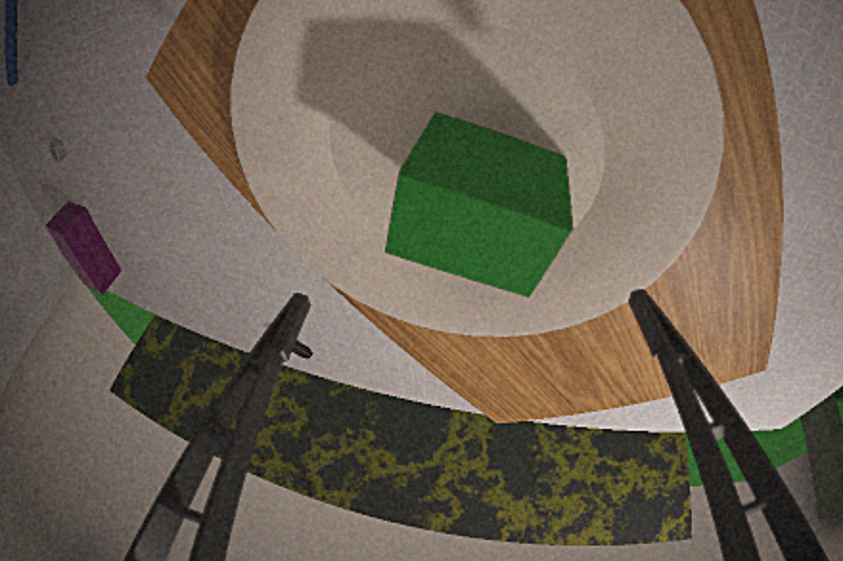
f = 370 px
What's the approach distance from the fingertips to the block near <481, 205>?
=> 16 millimetres.
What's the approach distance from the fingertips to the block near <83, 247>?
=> 121 millimetres.
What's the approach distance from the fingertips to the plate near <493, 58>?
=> 57 millimetres.
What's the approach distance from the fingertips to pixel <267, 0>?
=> 52 millimetres.
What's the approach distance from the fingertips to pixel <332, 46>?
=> 62 millimetres.
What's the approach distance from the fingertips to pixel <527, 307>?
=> 63 millimetres.
